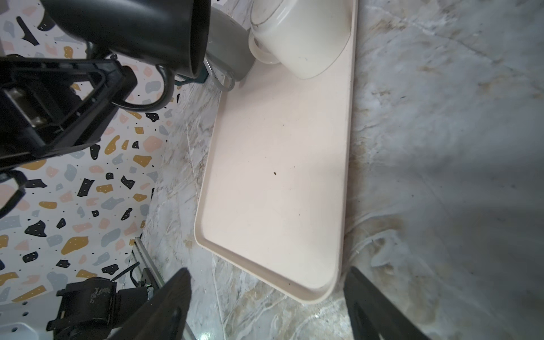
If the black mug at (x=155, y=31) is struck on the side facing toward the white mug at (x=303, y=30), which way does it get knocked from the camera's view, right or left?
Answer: Left.
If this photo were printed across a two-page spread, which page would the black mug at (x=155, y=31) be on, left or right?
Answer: Left.
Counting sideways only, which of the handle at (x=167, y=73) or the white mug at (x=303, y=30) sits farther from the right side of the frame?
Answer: The handle.
